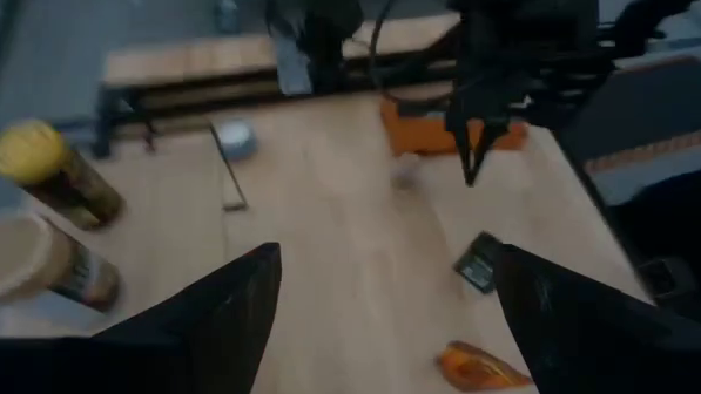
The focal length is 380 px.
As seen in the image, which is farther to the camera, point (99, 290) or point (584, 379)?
point (99, 290)

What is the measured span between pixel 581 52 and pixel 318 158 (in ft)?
1.194

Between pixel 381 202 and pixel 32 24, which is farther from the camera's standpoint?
pixel 32 24

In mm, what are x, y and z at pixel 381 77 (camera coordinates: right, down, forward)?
(52, -204, 650)

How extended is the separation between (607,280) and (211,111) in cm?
63.5

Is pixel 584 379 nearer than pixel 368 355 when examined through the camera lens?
Yes

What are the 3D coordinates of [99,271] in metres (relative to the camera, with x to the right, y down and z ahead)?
(-0.202, 0.060, 0.304)

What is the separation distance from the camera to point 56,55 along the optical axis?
1.833m

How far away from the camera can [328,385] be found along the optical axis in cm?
43.2

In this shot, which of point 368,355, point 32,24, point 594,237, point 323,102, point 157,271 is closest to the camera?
point 157,271

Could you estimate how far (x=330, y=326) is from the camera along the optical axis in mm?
464

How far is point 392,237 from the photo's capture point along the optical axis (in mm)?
525

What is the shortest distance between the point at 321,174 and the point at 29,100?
1.824m

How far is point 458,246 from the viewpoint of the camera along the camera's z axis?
52.1cm

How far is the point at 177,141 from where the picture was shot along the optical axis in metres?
0.590

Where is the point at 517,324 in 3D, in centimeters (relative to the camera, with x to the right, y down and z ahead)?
(4.2, 3.2, 9.4)

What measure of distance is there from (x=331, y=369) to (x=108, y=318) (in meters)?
0.240

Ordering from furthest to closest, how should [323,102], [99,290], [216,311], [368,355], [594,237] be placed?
[323,102] > [594,237] > [368,355] > [99,290] > [216,311]

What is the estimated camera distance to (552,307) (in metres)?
0.080

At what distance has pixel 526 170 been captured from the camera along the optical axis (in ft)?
1.920

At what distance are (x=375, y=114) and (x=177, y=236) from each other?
0.382 metres

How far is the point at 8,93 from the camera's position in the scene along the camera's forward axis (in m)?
1.704
